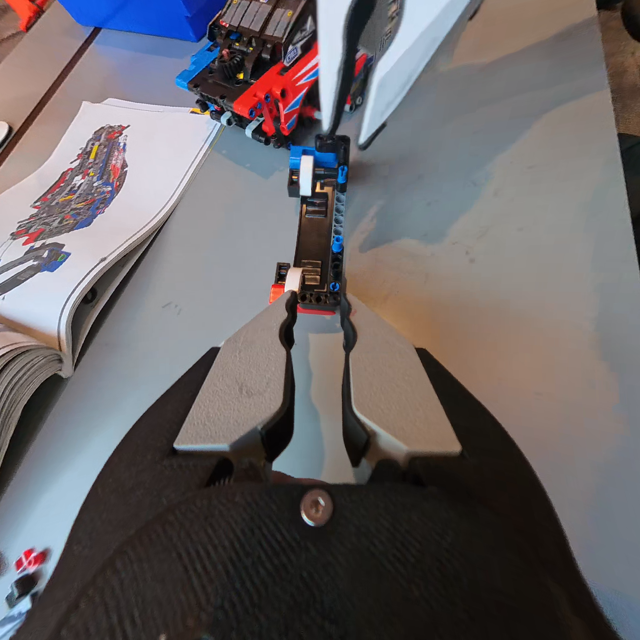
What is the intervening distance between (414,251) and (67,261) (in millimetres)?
250

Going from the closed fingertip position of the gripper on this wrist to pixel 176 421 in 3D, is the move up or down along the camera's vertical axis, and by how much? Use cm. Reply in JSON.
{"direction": "down", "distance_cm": 4.1}

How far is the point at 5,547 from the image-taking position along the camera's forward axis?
0.158m

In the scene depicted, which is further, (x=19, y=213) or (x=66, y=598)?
(x=19, y=213)

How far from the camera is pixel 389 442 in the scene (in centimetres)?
6.5

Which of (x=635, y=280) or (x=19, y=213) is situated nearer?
(x=635, y=280)

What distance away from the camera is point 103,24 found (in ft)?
1.234

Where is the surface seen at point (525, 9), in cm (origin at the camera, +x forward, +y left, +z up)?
(23.0, -17.6, 26.6)

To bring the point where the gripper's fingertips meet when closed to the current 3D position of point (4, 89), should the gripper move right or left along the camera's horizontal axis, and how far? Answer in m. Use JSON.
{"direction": "left", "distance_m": 0.444}

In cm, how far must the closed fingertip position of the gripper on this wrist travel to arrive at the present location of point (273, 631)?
12.9

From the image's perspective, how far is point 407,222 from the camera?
0.598 feet

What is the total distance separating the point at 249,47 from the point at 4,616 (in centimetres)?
37.9

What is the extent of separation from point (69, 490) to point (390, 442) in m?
0.209

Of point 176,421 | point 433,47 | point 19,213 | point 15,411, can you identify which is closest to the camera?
point 176,421

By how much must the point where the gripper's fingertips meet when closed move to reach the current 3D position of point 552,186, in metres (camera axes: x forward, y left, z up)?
(0.018, -0.148, 0.070)

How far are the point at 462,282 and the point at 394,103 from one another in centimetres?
9.9

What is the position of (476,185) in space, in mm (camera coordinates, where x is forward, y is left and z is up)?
(181, -106, 91)

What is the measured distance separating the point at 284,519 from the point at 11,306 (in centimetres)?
26.3

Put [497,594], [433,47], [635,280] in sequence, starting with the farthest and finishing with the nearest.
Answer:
[635,280] > [433,47] > [497,594]

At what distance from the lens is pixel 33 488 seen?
0.167 metres

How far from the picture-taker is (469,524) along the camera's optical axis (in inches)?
1.88

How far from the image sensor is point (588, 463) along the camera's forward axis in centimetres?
12.1

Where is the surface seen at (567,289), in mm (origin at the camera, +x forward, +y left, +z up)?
(148, -136, 17)

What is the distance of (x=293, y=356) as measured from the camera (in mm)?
165

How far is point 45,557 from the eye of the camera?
15.2 cm

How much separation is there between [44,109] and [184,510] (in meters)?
0.524

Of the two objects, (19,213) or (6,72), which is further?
(6,72)
